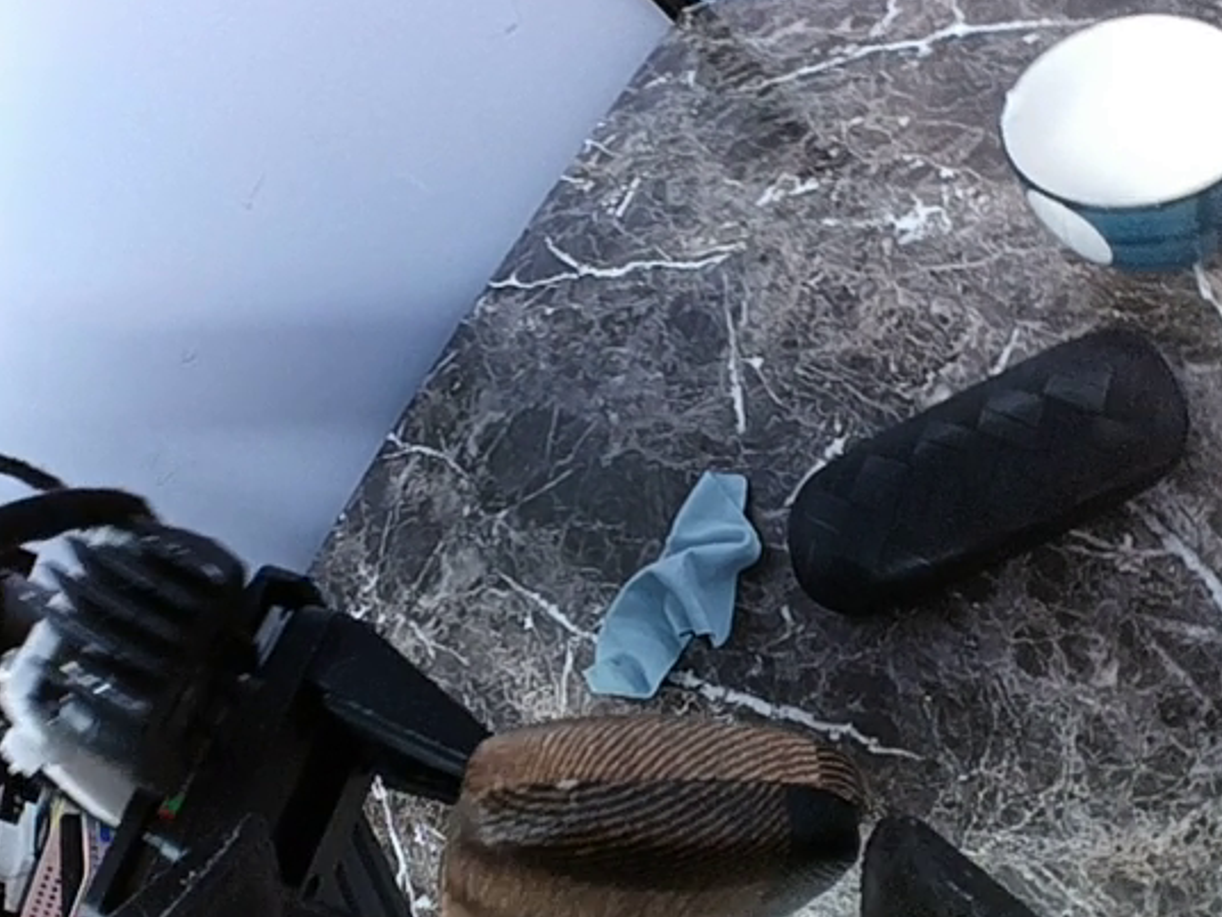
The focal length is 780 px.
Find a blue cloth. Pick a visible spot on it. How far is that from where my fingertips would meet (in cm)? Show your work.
Where the fingertips would meet: at (569, 871), depth ≈ 9.4 cm
Blue cloth: at (675, 598), depth ≈ 34.1 cm
Forward = object depth - fingertip depth = 34.1 - 9.4 = 24.7 cm
Right of the fingertips ≈ 4.8 cm
Down from the fingertips ≈ 0.3 cm
Total distance = sqrt(forward^2 + right^2 + down^2) = sqrt(24.7^2 + 4.8^2 + 0.3^2) = 25.2 cm
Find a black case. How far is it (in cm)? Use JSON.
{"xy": [981, 477], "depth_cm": 24.0}
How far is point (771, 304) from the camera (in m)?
0.408
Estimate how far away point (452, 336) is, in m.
0.680
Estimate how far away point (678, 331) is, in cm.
45.3
